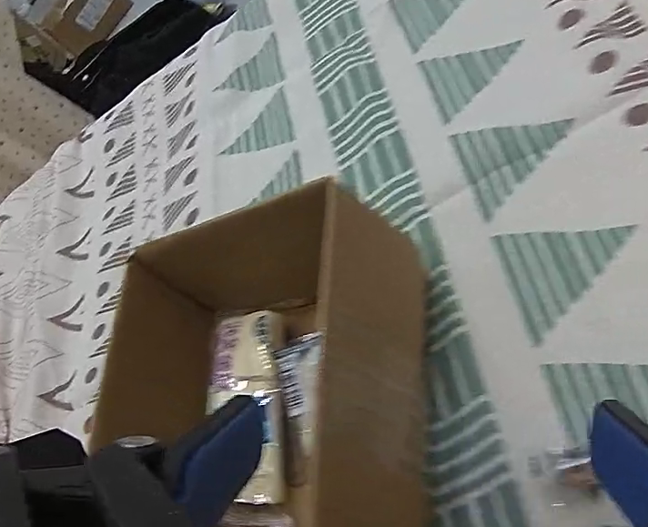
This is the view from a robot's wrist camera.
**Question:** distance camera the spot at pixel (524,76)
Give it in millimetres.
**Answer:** approximately 406 mm

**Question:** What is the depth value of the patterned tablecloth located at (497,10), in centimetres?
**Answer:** approximately 44.7 cm

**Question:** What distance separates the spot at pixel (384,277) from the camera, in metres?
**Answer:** approximately 0.324 m

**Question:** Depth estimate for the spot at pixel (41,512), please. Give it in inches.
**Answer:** approximately 3.4 in

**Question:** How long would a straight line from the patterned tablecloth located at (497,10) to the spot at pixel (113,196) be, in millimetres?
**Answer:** approximately 414 mm

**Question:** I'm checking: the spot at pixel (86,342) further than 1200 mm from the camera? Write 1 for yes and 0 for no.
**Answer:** 0

